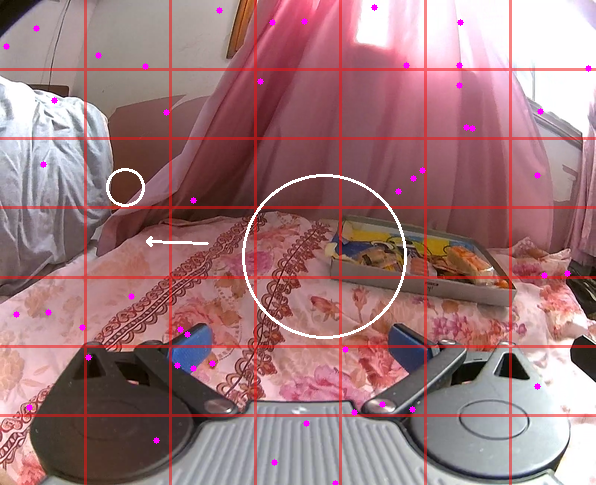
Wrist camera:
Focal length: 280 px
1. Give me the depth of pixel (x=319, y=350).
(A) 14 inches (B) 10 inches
(A) 14 inches
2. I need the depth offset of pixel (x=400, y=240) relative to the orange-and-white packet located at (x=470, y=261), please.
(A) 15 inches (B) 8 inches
(B) 8 inches
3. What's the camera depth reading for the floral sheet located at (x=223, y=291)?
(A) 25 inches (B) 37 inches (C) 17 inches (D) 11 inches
(C) 17 inches
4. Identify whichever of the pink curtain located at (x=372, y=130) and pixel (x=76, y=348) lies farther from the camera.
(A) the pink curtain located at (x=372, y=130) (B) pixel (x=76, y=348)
(A) the pink curtain located at (x=372, y=130)
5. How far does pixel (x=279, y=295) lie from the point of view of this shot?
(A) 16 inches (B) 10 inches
(A) 16 inches
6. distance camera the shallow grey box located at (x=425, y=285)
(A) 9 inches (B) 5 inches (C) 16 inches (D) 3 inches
(C) 16 inches
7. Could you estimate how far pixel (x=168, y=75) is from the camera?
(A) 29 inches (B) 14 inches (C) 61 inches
(A) 29 inches
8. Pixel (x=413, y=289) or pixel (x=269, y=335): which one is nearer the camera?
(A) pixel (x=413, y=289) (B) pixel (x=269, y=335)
(B) pixel (x=269, y=335)
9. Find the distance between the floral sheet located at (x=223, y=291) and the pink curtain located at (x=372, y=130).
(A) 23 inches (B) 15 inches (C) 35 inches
(A) 23 inches
